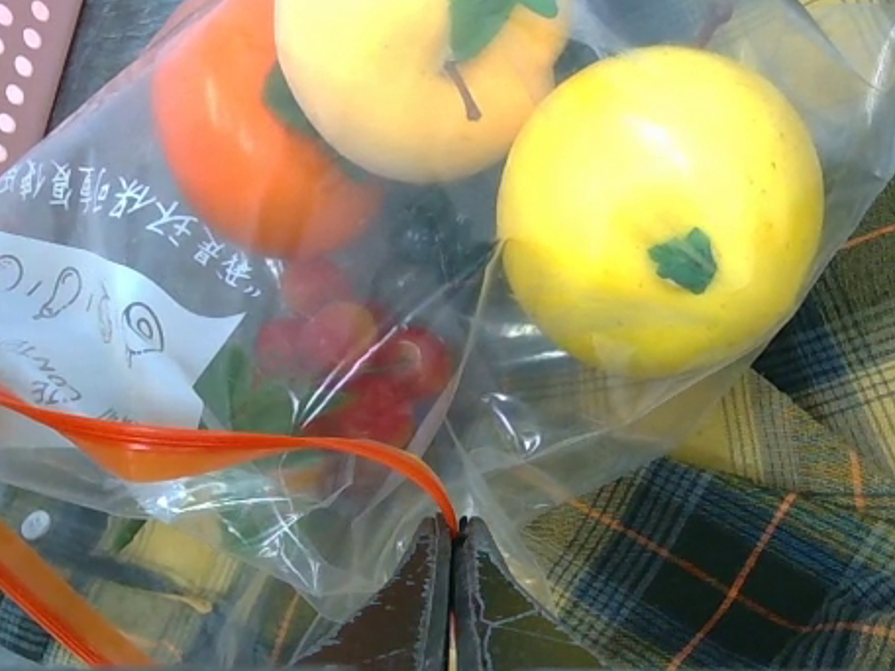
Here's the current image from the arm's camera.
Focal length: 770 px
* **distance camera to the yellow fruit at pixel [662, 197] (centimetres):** 15.9
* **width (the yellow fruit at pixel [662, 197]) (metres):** 0.070
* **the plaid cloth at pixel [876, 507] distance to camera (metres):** 0.200
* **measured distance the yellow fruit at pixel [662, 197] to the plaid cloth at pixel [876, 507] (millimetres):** 104
